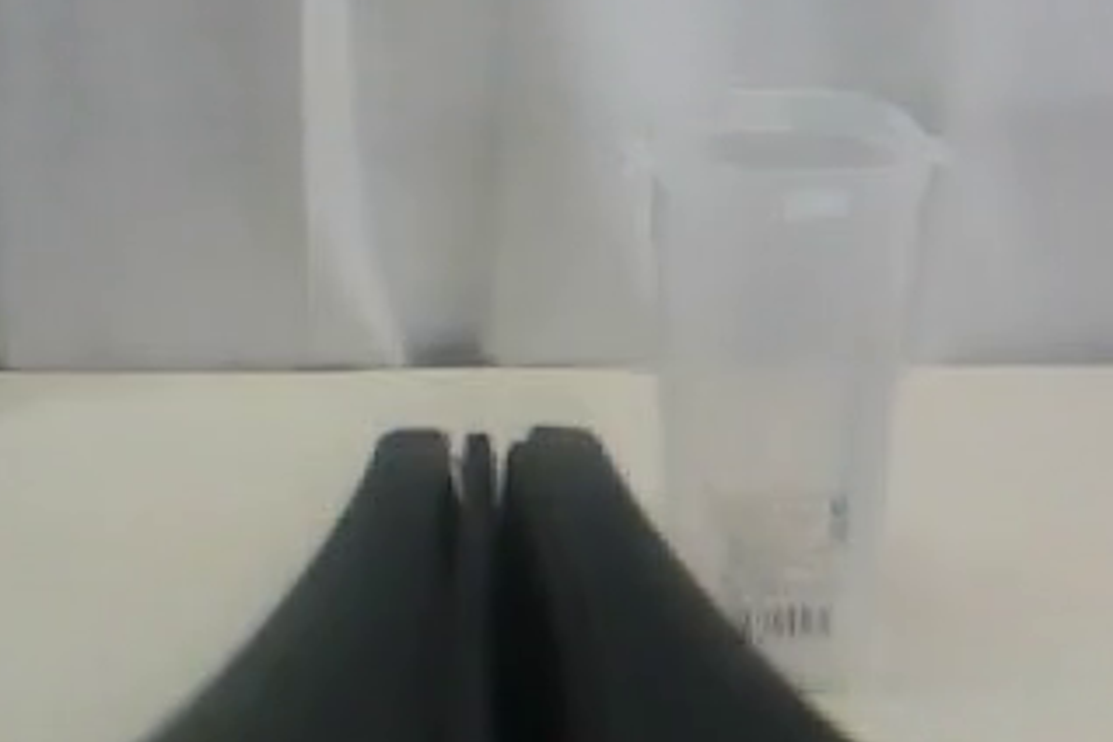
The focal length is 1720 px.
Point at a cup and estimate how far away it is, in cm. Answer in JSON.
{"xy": [785, 197], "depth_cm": 45.6}
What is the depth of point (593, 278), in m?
0.710
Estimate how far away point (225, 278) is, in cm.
70.3
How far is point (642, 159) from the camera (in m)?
0.493
